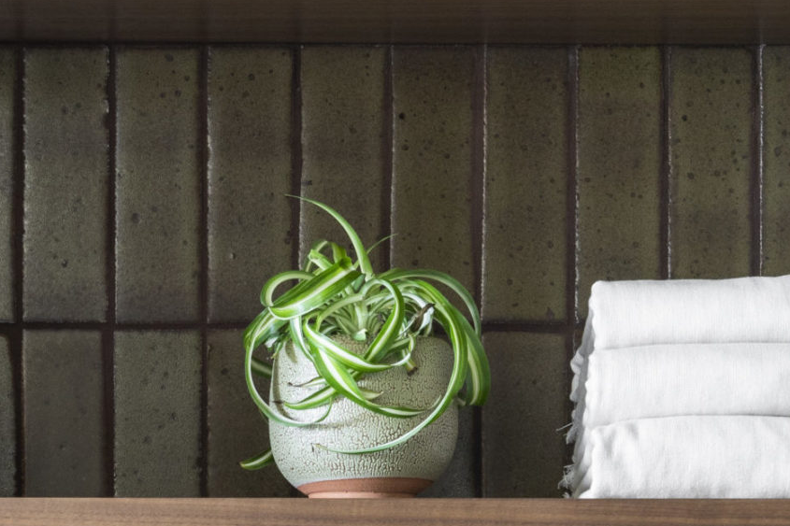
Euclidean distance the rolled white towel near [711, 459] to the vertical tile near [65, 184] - 1.7 feet
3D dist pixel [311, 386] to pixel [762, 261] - 1.3 feet
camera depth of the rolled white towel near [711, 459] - 4.6 feet
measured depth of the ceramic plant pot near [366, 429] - 4.6 feet
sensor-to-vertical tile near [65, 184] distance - 5.2 feet
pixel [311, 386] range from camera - 4.6 feet
